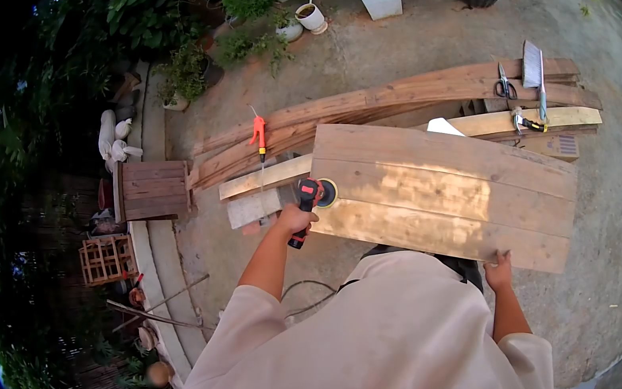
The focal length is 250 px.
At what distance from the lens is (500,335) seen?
318 mm

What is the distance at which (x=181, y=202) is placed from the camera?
7.300 feet

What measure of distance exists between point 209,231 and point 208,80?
1376mm

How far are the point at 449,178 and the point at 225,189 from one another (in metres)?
1.034

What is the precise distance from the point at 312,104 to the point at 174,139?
2.113 m

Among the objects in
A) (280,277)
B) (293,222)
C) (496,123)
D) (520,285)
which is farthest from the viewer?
(520,285)

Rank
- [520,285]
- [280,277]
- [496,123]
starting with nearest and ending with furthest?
[280,277] → [496,123] → [520,285]

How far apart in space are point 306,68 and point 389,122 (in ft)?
2.411

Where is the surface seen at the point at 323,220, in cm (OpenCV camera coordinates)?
(4.1, 8.6, 80.3)

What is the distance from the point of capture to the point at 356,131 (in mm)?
767

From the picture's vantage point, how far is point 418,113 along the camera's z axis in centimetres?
134.7

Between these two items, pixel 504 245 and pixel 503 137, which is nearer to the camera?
pixel 504 245

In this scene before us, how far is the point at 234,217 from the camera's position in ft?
4.150

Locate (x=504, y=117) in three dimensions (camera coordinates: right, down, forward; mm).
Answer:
(685, -312, 656)

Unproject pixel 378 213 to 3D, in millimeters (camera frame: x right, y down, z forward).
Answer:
(205, 56, 726)

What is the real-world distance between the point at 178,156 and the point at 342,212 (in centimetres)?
226.2

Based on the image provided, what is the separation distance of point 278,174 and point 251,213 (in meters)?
0.276

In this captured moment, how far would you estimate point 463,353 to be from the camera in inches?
7.96

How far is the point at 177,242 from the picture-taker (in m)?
2.392

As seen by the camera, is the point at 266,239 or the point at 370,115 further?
the point at 370,115

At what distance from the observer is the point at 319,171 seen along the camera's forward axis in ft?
2.658

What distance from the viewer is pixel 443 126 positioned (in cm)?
65.6

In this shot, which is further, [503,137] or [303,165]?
[303,165]
